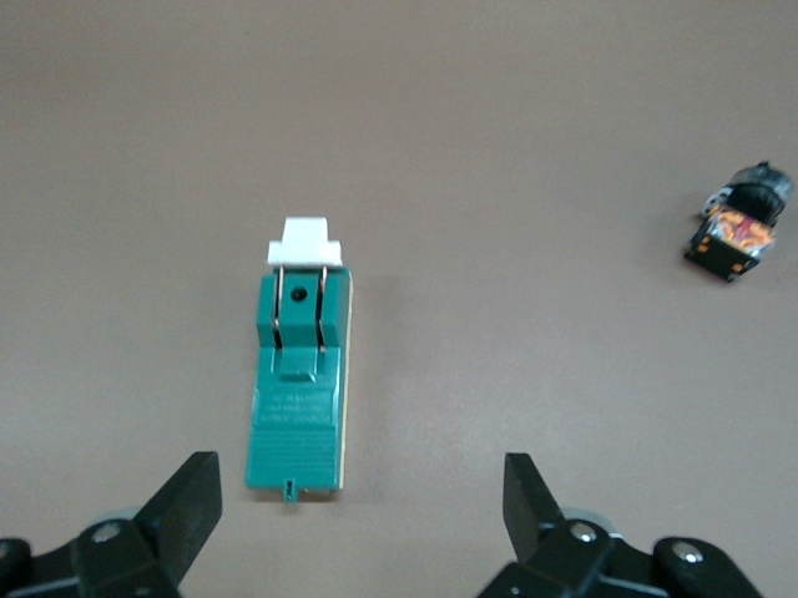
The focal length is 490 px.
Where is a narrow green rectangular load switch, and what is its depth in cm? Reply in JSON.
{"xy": [306, 293], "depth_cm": 24.6}
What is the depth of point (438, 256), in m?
0.306
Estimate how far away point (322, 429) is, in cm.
23.2
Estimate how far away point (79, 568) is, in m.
0.094
